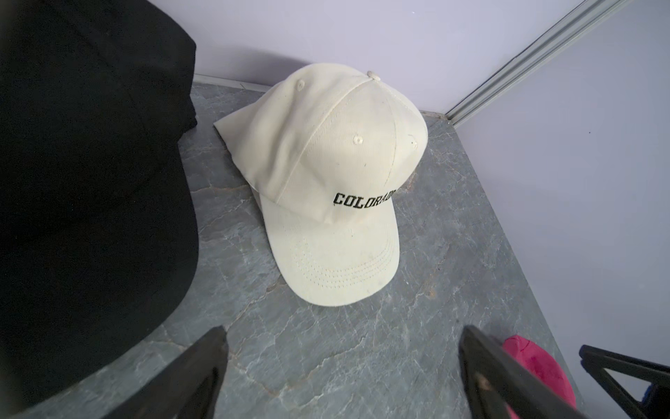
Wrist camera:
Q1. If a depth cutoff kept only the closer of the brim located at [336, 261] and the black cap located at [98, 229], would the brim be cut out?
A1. yes

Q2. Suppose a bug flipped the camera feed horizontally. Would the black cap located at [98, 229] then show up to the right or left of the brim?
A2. right

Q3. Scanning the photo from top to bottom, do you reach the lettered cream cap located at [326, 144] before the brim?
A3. yes

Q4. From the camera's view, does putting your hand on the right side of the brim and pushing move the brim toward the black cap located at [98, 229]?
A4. yes

